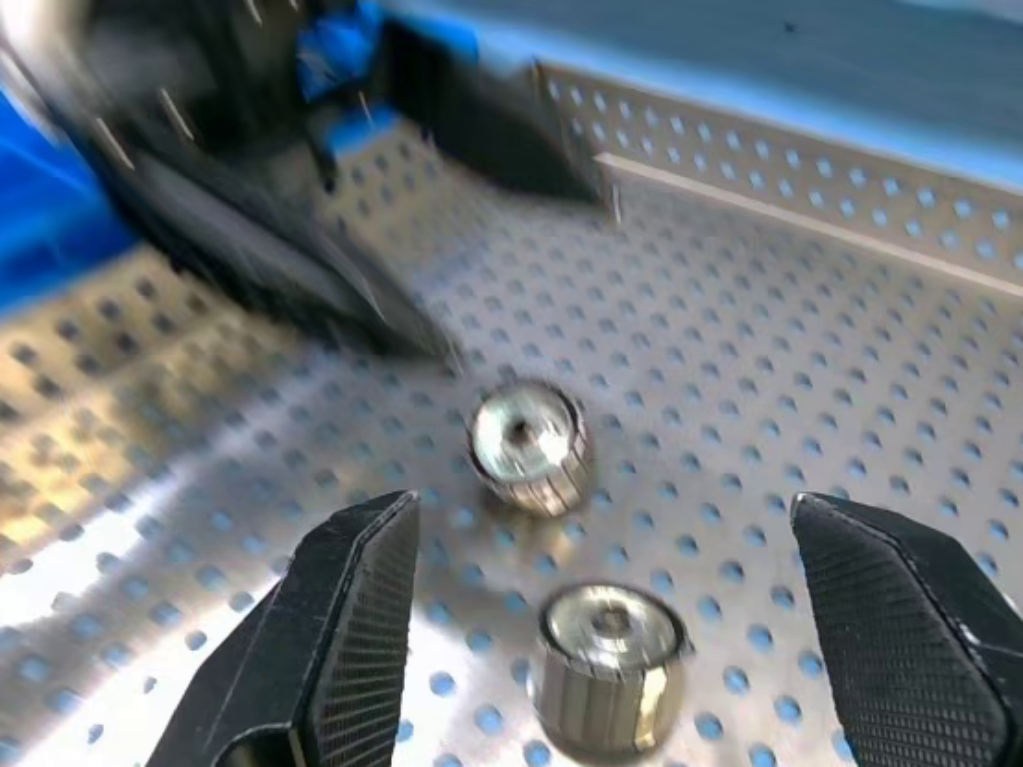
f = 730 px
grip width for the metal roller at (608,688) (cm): 3
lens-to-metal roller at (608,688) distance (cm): 17
